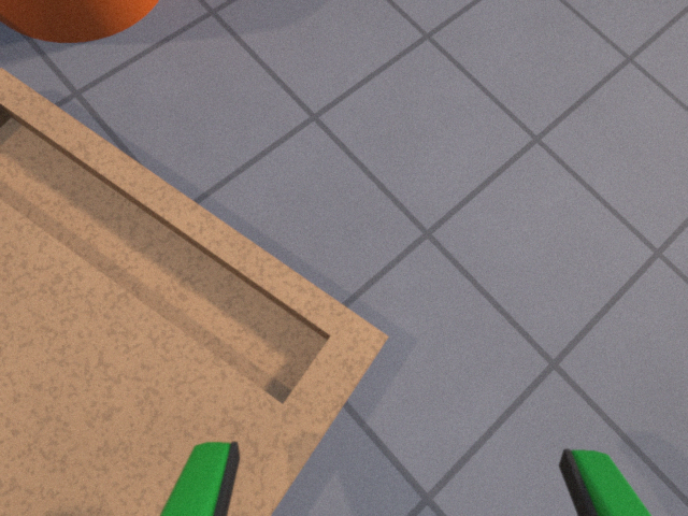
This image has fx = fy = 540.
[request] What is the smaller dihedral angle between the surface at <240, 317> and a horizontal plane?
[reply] 0 degrees
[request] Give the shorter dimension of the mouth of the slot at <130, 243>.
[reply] 0.8 inches
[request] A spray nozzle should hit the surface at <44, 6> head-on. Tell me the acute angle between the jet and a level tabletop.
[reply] 7 degrees
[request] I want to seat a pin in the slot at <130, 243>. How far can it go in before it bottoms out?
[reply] 0.3 inches
